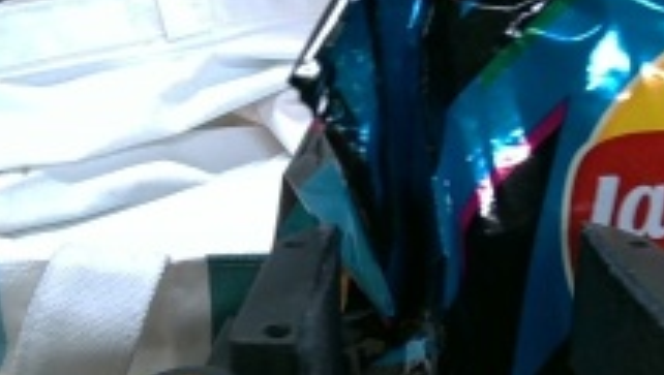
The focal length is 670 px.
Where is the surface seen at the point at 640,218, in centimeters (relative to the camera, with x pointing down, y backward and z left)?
(0.5, -11.1, -5.3)

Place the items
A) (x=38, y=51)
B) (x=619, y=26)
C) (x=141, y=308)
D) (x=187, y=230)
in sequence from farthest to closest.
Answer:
1. (x=38, y=51)
2. (x=187, y=230)
3. (x=141, y=308)
4. (x=619, y=26)

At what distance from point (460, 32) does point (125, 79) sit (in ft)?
0.922

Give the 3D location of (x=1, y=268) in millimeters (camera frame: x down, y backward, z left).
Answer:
(18, -155, 73)

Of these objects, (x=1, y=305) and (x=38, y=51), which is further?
(x=38, y=51)

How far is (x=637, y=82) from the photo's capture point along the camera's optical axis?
0.105 meters

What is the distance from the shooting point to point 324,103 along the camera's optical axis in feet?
0.337

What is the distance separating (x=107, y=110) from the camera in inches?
13.50

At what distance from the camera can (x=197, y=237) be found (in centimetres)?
30.7

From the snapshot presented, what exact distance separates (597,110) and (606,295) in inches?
1.29

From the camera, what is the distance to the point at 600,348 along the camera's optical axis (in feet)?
0.291

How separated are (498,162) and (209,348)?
0.339ft

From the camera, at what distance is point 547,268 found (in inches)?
4.19

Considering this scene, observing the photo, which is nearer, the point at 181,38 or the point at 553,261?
the point at 553,261

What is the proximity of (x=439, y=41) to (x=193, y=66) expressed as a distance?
0.905 ft

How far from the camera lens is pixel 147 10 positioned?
35.7 cm

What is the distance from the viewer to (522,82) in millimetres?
102

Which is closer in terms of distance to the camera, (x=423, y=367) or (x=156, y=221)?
(x=423, y=367)

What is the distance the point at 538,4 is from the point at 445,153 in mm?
27

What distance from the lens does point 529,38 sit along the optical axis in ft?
0.335

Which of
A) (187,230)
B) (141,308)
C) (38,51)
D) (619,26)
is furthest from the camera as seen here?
(38,51)

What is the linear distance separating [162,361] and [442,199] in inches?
3.95

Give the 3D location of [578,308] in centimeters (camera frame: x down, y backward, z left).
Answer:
(1.8, -9.8, -3.7)
